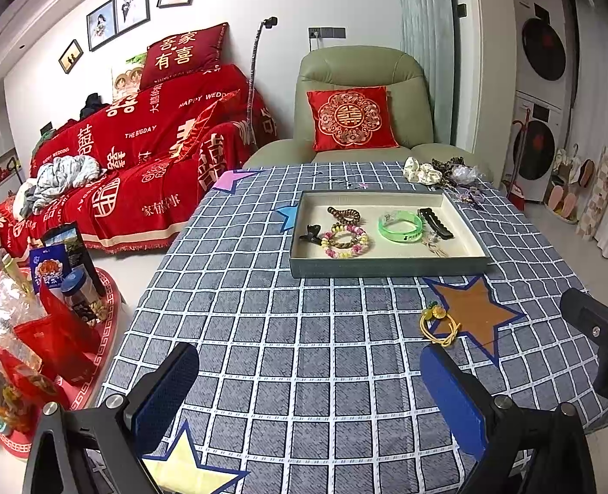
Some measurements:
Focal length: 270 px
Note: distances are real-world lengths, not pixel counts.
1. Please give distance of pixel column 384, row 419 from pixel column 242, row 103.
about 1.612 m
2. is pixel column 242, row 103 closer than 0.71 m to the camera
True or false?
false
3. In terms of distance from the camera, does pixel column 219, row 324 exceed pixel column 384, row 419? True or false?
true
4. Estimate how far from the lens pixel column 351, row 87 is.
about 1.255 m
